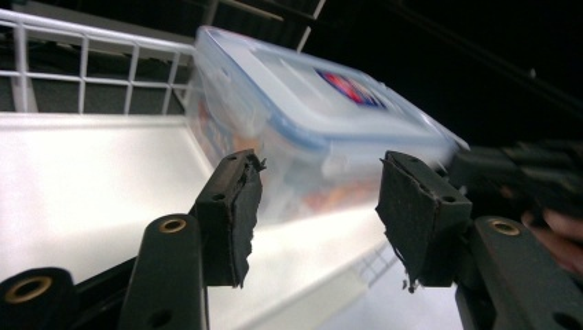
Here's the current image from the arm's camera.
**Point (219, 211) and point (472, 96): which of them is farther from the lens?**
point (472, 96)

**Point (523, 182) and point (476, 69): which of them is farther from the lens?**
point (476, 69)

**Point (356, 33) and point (444, 268): which of them is farther from the lens?**
point (356, 33)

**What's the distance between point (508, 80) and point (219, 211)? Say it as you would aloud.**
one hundred twenty-four centimetres

**Tell me how far into the scene point (508, 80) sits, measured from the camera. Say it as you would aloud.**
one hundred one centimetres

